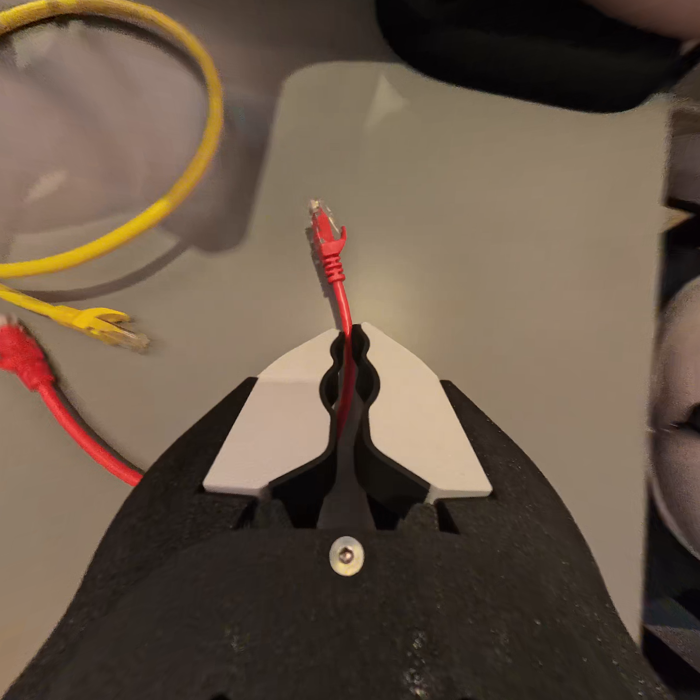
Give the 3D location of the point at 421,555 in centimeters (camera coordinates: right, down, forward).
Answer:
(1.2, 3.5, 4.9)

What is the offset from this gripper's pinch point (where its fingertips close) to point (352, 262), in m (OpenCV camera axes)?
(0.002, -0.040, 0.020)

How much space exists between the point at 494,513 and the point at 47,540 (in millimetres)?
199

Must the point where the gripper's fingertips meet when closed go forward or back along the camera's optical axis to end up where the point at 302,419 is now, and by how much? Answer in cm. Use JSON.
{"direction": "back", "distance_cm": 6.4}

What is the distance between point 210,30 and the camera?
16.7cm

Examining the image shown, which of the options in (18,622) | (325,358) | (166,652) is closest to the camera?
(166,652)

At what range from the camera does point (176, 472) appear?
6.6 centimetres

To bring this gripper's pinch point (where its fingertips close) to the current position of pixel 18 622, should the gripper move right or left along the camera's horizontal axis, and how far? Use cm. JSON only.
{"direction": "left", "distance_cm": 15.2}

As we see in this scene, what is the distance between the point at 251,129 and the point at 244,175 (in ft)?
0.090

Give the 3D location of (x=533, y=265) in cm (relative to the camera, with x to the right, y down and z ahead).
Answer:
(10.7, -4.9, 17.2)

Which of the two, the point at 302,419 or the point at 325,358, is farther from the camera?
the point at 325,358

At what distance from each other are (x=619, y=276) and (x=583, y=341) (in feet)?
0.152

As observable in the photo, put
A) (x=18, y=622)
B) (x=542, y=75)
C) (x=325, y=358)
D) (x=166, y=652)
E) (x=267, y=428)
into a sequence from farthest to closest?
(x=542, y=75), (x=18, y=622), (x=325, y=358), (x=267, y=428), (x=166, y=652)

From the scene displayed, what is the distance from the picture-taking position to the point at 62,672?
39 millimetres

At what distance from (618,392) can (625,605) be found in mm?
115

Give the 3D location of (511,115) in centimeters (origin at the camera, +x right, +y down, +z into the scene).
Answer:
(9.8, -14.2, 17.8)

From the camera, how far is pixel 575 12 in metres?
0.164

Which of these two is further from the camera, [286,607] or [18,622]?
[18,622]

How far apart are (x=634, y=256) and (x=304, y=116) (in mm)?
212

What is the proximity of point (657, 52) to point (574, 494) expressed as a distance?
25.3 centimetres

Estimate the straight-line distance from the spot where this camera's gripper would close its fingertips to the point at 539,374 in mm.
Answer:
114

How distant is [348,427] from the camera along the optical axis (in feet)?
0.512

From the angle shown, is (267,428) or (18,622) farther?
(18,622)

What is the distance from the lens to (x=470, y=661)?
3.9cm

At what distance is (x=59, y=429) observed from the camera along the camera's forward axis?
0.144m

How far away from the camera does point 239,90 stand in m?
0.166

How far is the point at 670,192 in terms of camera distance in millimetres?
311
